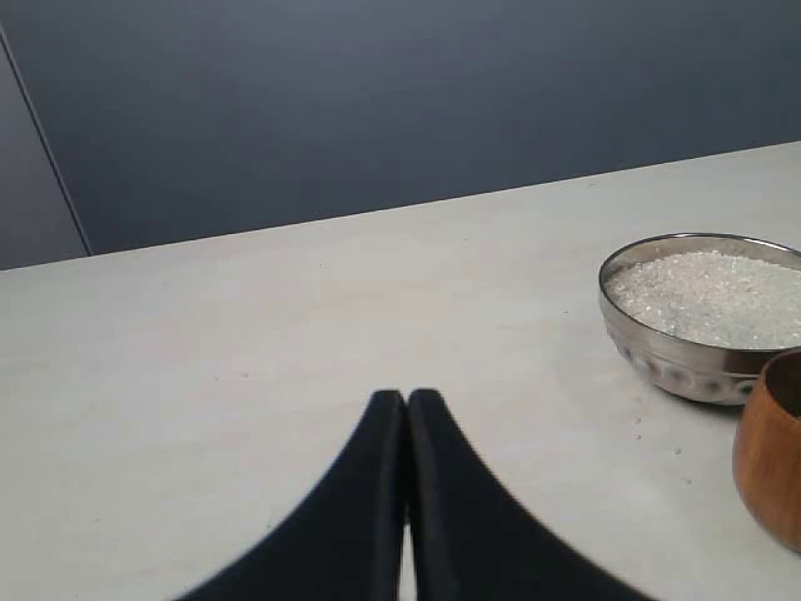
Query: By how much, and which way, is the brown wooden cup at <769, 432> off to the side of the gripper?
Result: Estimate: 160mm right.
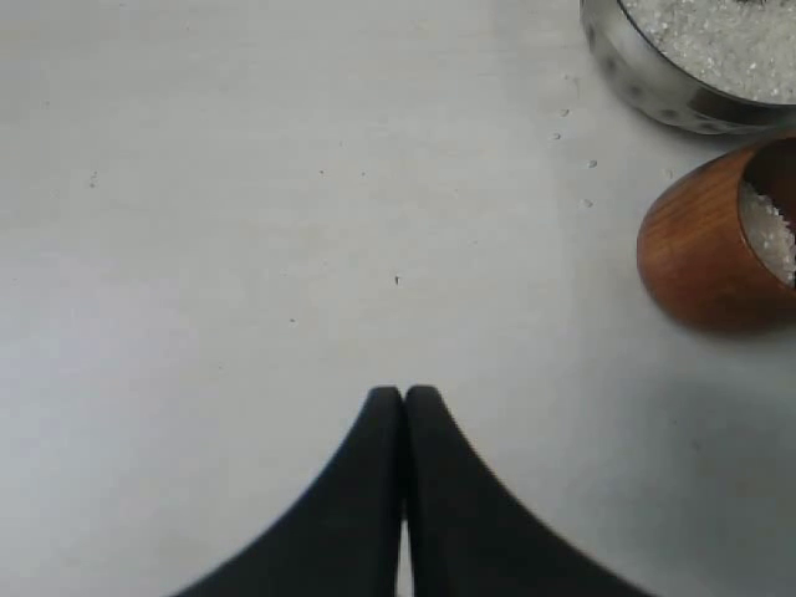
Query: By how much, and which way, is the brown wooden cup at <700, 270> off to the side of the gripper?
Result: Estimate: 114mm right.
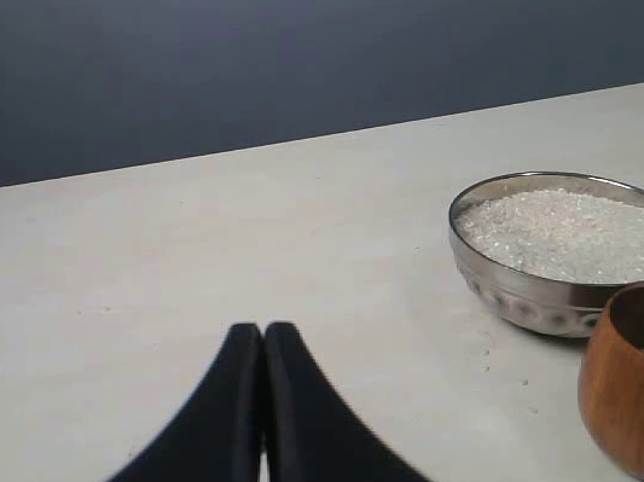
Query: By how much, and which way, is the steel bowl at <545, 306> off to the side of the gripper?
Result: Estimate: 161mm right.
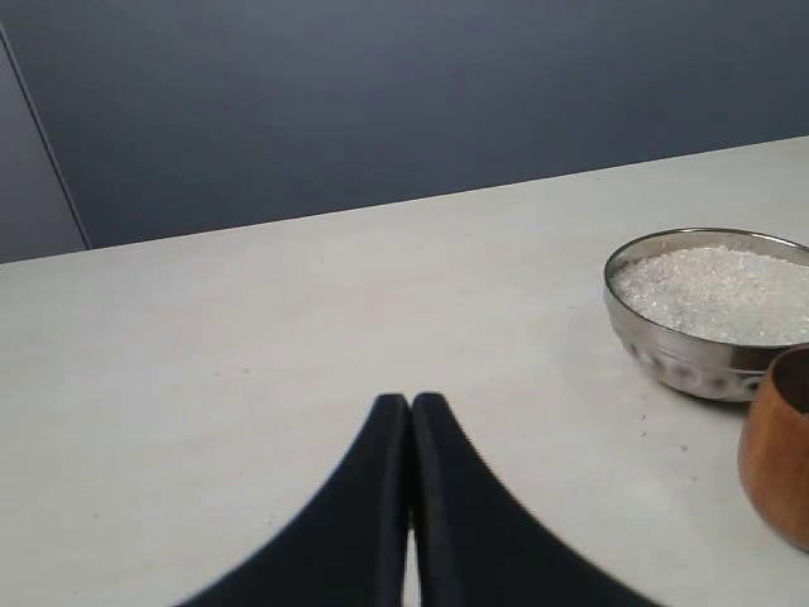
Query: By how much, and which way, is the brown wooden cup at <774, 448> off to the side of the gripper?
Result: Estimate: 159mm right.
